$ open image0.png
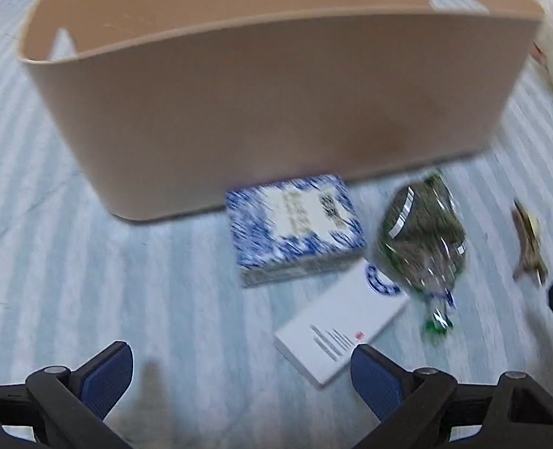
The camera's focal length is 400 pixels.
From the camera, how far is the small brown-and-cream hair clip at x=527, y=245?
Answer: roughly 21.0 cm
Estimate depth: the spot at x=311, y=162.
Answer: roughly 20.7 cm
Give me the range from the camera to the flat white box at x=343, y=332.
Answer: roughly 16.9 cm
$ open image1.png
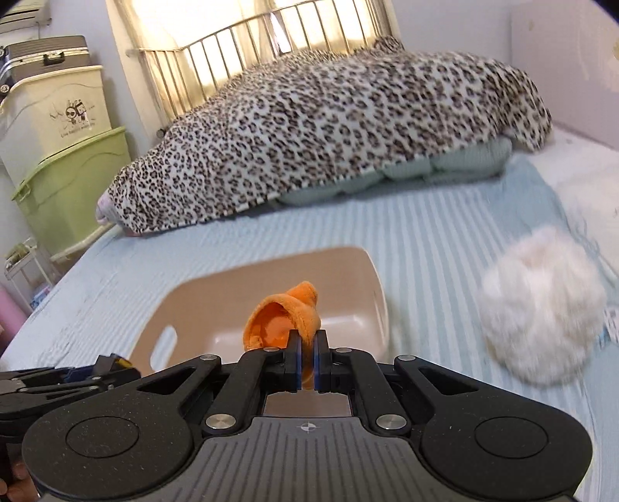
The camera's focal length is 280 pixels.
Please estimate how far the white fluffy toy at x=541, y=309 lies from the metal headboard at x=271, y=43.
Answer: roughly 204.5 cm
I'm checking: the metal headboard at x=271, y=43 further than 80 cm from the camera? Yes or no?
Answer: yes
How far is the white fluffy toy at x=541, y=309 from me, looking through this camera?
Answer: roughly 21.6 cm
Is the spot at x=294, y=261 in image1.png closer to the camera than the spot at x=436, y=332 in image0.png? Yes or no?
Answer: no
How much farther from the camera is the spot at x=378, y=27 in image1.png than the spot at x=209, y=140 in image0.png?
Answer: 93.5 cm
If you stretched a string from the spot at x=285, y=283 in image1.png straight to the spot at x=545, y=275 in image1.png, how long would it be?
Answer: roughly 33.0 cm
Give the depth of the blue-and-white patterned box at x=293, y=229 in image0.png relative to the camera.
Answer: roughly 19.1 cm
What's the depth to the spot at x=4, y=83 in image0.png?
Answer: roughly 30.4 cm
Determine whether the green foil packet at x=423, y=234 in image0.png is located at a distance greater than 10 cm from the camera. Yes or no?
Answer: yes
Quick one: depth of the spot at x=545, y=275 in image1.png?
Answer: roughly 23.8 cm
